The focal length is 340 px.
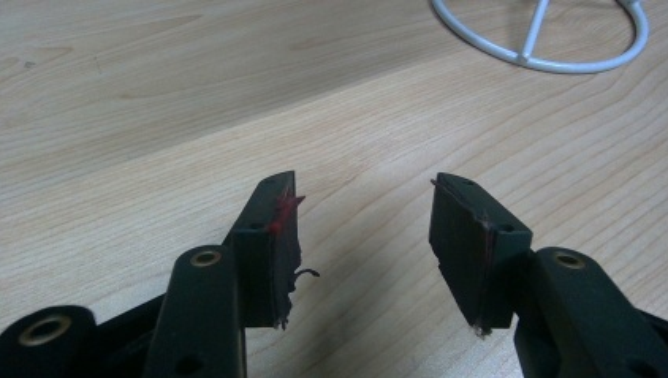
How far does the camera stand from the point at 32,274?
121 millimetres

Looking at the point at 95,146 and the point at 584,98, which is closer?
the point at 95,146

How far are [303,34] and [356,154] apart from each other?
0.094 metres

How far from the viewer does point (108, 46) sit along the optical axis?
18.9 centimetres

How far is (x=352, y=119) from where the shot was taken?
0.166 m

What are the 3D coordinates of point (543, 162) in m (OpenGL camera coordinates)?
(0.097, 0.012, -0.157)

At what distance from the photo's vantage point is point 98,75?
17.7 cm

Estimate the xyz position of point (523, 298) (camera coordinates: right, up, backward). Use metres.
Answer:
(0.040, -0.023, -0.072)

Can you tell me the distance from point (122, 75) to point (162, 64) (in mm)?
20

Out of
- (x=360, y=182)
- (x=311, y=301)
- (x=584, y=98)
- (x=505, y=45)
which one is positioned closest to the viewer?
(x=311, y=301)

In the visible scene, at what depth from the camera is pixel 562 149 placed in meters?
0.162

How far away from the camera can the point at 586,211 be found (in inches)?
5.67

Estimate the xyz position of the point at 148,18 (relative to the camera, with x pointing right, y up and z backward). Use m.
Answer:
(-0.112, 0.103, -0.205)

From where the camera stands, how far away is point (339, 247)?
131 millimetres

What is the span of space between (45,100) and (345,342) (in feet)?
0.590

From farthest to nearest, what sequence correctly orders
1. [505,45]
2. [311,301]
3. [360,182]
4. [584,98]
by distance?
[505,45] > [584,98] > [360,182] > [311,301]

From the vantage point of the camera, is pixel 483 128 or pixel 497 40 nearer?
pixel 483 128

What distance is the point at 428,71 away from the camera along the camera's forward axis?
188 millimetres

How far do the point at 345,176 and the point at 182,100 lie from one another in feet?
0.298

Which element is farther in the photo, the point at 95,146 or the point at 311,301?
the point at 95,146

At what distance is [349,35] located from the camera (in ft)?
0.665

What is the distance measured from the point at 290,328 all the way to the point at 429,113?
0.119 m

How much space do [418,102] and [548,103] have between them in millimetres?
69
